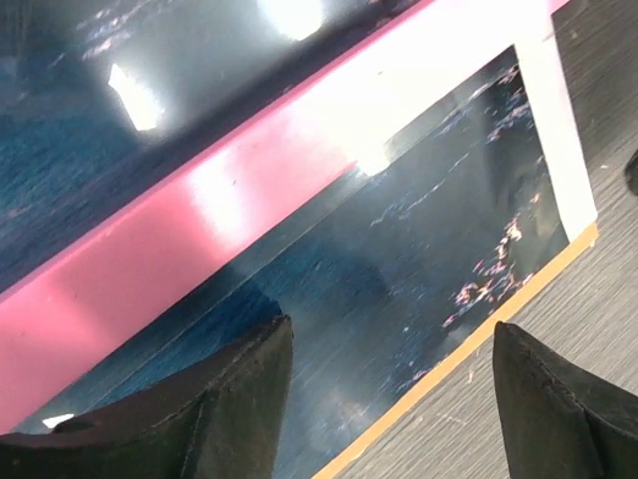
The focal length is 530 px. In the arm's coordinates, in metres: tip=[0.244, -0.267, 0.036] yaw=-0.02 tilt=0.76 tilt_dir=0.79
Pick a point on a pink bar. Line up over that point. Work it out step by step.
Pink bar: at (5, 361)
Spot straight below the gripper: (359, 308)
Gap right in the picture ≈ -0.085 m
Gap up in the picture ≈ 0.021 m (measured parallel to the ground, though from here the point appears below the landing spot)
Picture right, in the arm's axes = (cos(yaw), sin(yaw)) = (cos(-0.02), sin(-0.02)) = (1.000, -0.020)
Picture up, in the arm's axes = (-sin(yaw), cos(yaw)) = (0.020, 1.000)
Move = gap right × picture right + gap up × picture up = -0.085 × (1.000, -0.020) + 0.021 × (0.020, 1.000) = (-0.085, 0.023) m
New position = tip + move = (0.244, -0.267) + (-0.085, 0.023) = (0.159, -0.244) m
Length of the move = √((-0.085)² + 0.023²) = 0.088 m
Lined up already (within 0.02 m)? 0.088 ≥ 0.02, so no
